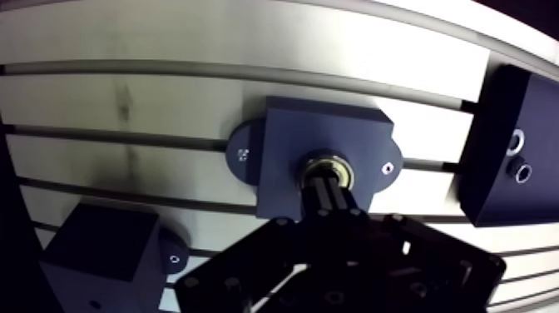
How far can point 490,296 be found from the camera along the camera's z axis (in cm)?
9.3

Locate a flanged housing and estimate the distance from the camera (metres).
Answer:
(325, 125), 0.176 metres

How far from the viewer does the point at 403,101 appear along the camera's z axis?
194 millimetres

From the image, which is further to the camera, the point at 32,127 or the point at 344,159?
the point at 32,127

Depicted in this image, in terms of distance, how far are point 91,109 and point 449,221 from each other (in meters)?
0.30

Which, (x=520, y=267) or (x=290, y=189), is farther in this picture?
(x=520, y=267)

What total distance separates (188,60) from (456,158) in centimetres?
20.2

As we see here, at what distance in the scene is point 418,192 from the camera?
228 millimetres

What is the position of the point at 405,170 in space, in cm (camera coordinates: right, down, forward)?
(10.1, 0.8, 21.9)

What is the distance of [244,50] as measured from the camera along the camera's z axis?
7.03 inches

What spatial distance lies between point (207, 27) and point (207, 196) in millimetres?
118

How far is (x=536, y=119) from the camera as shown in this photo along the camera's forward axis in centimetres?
19.2

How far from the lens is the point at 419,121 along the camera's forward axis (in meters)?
0.20

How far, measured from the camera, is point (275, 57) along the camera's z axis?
7.10 inches

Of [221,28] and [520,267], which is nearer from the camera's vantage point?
[221,28]

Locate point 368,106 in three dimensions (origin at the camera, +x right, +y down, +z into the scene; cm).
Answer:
(6.5, -3.4, 19.5)

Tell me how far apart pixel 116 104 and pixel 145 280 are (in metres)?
0.12

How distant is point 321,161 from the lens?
17.8cm
